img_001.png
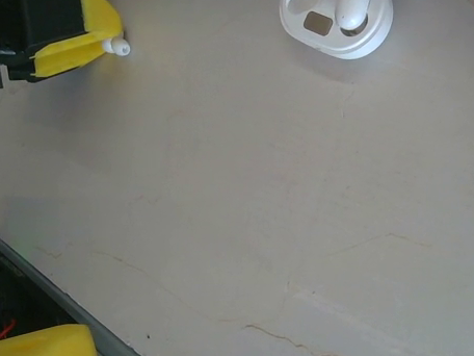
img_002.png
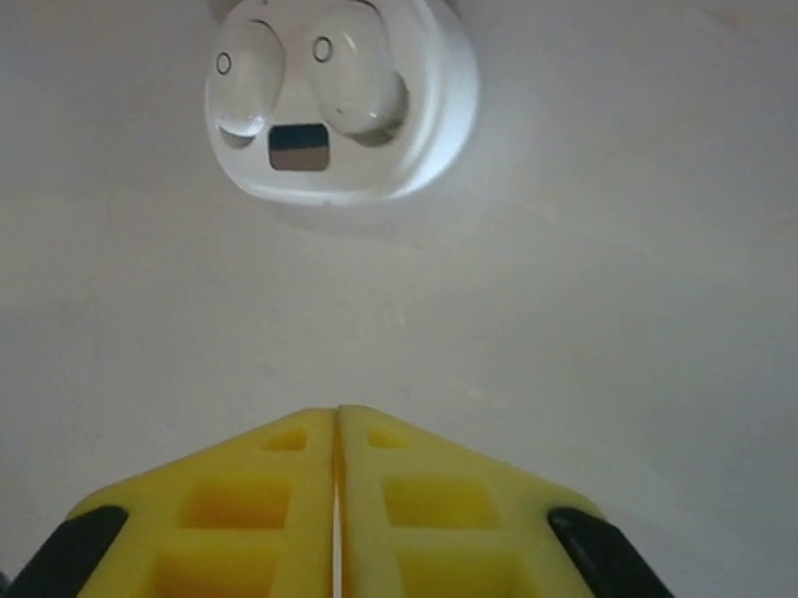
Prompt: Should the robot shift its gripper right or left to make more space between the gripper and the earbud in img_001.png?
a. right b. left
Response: b. left

